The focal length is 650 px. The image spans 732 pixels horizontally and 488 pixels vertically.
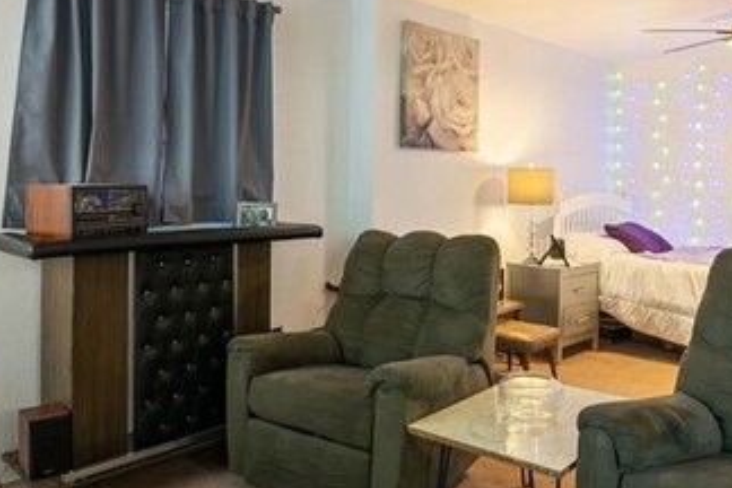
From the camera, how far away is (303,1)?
3.74m

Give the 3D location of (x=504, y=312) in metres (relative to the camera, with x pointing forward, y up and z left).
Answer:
(4.35, -0.44, -0.91)

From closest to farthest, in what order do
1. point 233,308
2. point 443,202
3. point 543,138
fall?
point 233,308, point 443,202, point 543,138

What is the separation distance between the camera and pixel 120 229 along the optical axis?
2648 mm

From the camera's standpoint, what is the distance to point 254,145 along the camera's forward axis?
3.48 metres

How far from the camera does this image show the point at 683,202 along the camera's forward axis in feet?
19.9

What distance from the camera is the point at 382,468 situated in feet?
7.94

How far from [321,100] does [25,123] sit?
1717 millimetres

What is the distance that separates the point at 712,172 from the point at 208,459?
5.02m

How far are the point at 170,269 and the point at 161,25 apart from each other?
3.84 feet

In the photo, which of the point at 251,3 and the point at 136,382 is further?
the point at 251,3

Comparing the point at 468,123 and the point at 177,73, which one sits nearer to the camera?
the point at 177,73

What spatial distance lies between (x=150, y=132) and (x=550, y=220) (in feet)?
11.6

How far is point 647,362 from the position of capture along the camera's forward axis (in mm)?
4786

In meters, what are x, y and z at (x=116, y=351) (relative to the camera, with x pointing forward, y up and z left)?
(2.68, -0.42, 1.01)

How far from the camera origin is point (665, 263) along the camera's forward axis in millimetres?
4819

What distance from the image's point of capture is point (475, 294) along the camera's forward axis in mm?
2880

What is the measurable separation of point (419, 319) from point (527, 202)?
6.72 ft

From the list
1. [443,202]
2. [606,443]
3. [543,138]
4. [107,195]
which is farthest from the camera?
[543,138]

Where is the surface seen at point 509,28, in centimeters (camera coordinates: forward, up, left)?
(499, 170, -112)

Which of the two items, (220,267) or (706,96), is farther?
(706,96)

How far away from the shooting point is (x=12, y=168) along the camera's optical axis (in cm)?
269

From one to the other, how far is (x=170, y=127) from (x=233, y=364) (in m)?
1.19
